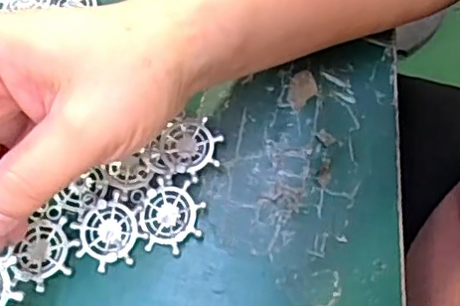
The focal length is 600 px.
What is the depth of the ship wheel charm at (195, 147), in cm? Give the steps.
Edges: (161, 139), (222, 139)
Physical size ≈ 2.9 cm
Size in pixels = 222 - 161 = 61 px
Distance from the camera = focal length × physical size / size in pixels = 600 × 2.9 / 61 = 28.5 cm
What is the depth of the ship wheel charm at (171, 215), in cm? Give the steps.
Edges: (174, 185), (174, 255)
Physical size ≈ 3.1 cm
Size in pixels = 255 - 185 = 70 px
Distance from the camera = focal length × physical size / size in pixels = 600 × 3.1 / 70 = 26.6 cm
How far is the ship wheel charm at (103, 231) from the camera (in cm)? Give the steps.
Edges: (103, 200), (103, 272)
Physical size ≈ 3.2 cm
Size in pixels = 272 - 200 = 72 px
Distance from the camera = focal length × physical size / size in pixels = 600 × 3.2 / 72 = 26.7 cm
